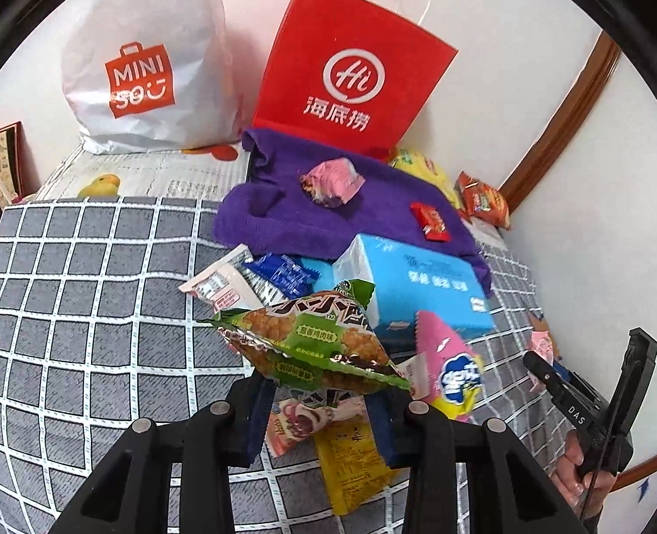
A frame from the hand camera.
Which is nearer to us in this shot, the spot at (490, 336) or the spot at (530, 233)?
The spot at (490, 336).
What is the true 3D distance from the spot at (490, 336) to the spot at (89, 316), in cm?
~44.3 centimetres.
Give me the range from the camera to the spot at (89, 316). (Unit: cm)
~14.2 centimetres.
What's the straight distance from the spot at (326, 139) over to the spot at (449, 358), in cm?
~33.8 centimetres.
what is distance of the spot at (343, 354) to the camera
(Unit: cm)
~7.8 centimetres.
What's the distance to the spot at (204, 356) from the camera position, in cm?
~17.0 centimetres.
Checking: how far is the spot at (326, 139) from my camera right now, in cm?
~37.3 centimetres.
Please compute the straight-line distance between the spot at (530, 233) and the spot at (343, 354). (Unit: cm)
~77.2 centimetres.
